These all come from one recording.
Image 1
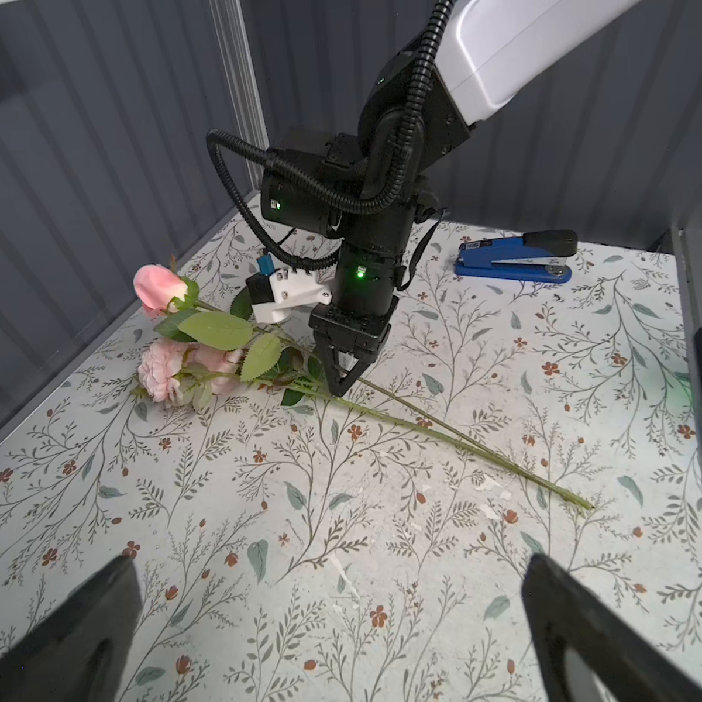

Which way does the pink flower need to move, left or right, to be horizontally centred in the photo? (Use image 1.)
Right.

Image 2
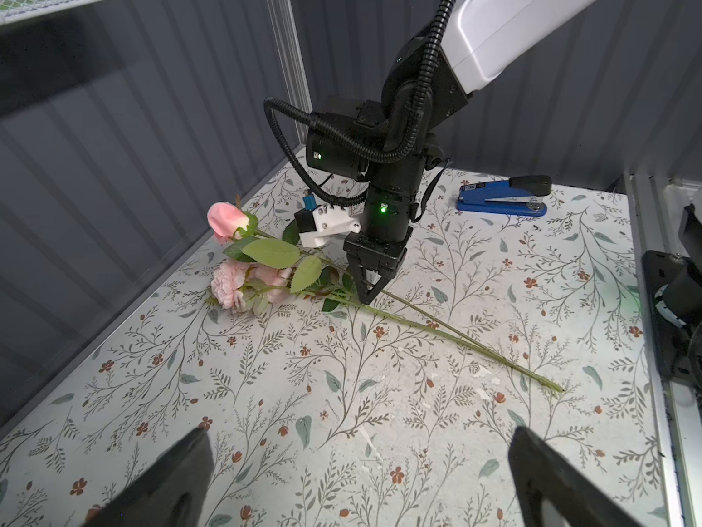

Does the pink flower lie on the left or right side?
Left.

